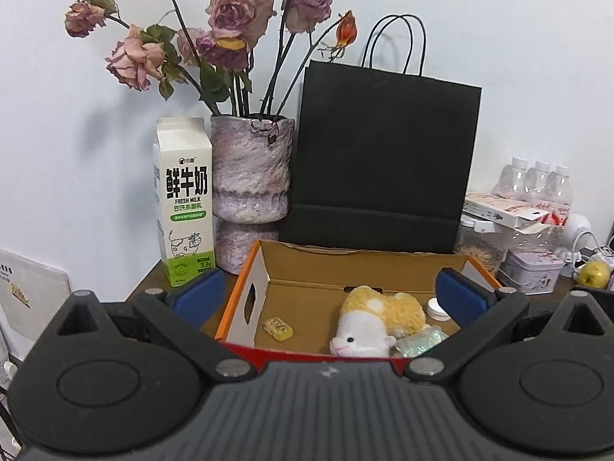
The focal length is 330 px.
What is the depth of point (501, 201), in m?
0.523
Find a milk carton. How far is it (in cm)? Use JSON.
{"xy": [181, 149], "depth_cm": 39.1}
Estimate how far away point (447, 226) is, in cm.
47.4
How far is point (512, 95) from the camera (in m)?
0.546
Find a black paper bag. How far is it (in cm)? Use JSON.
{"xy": [382, 159], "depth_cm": 45.5}
